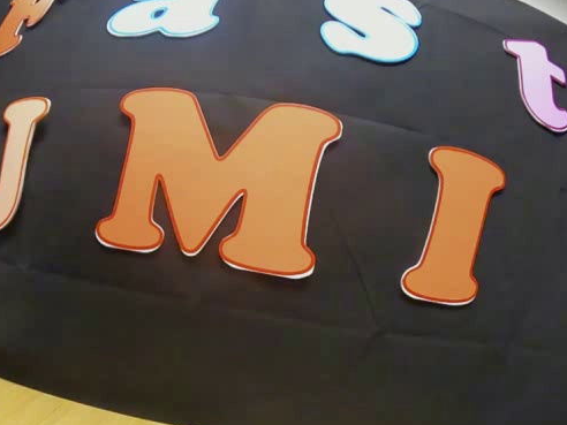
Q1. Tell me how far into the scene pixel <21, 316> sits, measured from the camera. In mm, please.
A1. It's 564 mm away.

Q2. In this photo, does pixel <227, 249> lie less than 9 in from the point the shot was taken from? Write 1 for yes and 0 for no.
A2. 0

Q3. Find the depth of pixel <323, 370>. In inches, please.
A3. I'd estimate 22.8 in.

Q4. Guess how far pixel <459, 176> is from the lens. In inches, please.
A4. It's 23.9 in away.

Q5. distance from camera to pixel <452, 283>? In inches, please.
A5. That's 23.1 in.

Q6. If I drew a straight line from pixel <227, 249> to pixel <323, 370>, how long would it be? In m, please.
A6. Best guess: 0.285 m.

